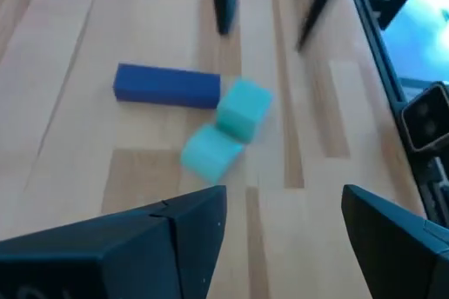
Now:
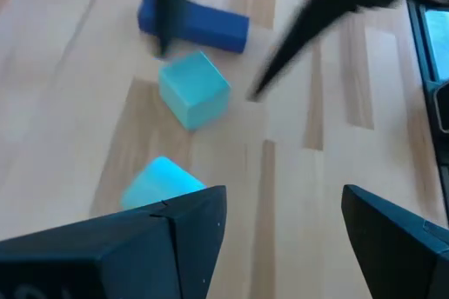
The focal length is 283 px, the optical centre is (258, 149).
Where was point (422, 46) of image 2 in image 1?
[384, 69]
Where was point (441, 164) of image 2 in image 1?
[419, 182]
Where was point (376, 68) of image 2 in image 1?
[344, 97]
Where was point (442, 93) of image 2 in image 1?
[408, 114]
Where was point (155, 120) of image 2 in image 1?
[140, 185]
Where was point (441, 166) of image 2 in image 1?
[419, 183]
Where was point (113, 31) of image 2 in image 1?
[91, 105]
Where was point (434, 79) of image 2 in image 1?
[400, 99]
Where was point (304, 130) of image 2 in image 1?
[284, 171]
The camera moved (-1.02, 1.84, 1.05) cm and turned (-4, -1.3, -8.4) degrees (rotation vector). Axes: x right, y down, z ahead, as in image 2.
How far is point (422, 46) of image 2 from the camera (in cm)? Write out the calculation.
In image 1: (384, 69)
Lens distortion: small
Without the rotation = (384, 69) rotated by (4, 1.3, 8.4) degrees = (407, 67)
Disparity in y = 67 - 46 = 21 px
Pixels from centre = 67 - 149 = -82 px
Depth = (focal length * move down - pixels from centre * move ahead) / disparity = (283 * 1.84 - (-82) * 1.05) / 21 = (520.72 - (-86.1)) / 21 = 606.82 / 21 = 28.9 cm
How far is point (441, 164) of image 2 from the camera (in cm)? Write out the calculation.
In image 1: (419, 182)
Lens distortion: small
Without the rotation = (419, 182) rotated by (4, 1.3, 8.4) degrees = (421, 186)
Disparity in y = 186 - 164 = 22 px
Pixels from centre = 186 - 149 = 37 px
Depth = (focal length * move down - pixels from centre * move ahead) / disparity = (283 * 1.84 - 37 * 1.05) / 22 = (520.72 - 38.85) / 22 = 481.87 / 22 = 21.9 cm
